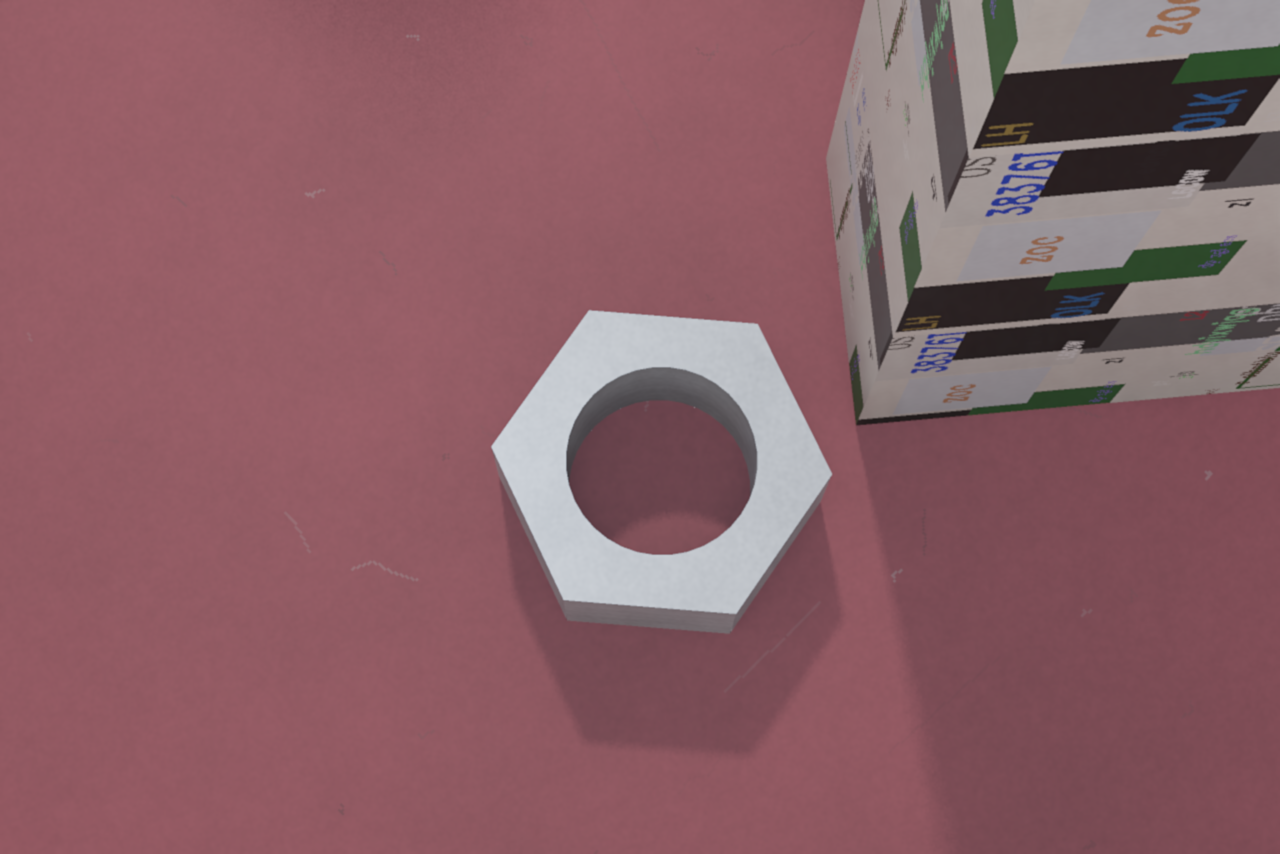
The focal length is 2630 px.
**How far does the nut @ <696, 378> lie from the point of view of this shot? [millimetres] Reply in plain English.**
I'd say 347 mm.

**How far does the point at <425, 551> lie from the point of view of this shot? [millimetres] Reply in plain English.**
I'd say 360 mm.

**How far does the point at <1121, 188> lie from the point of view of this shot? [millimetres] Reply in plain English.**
I'd say 259 mm.

